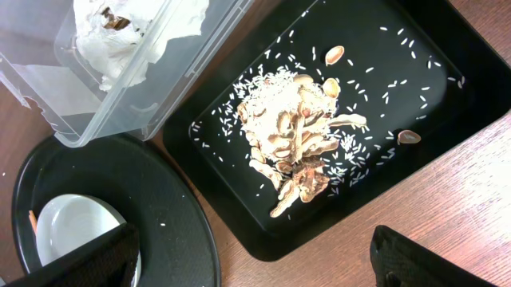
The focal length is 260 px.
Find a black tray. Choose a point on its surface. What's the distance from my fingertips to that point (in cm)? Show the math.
Where the fingertips would meet: at (252, 238), depth ≈ 9.5 cm
Black tray: at (345, 23), depth ≈ 24.6 cm
Forward = object depth - fingertip depth = 24.6 - 9.5 = 15.1 cm
Right of the fingertips ≈ 8.8 cm
Down from the fingertips ≈ -14.9 cm
Total distance = √(forward² + right² + down²) = √(15.1² + 8.8² + (-14.9)²) = 23.0 cm
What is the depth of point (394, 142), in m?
0.250
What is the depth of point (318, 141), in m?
0.263
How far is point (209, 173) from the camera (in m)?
0.307
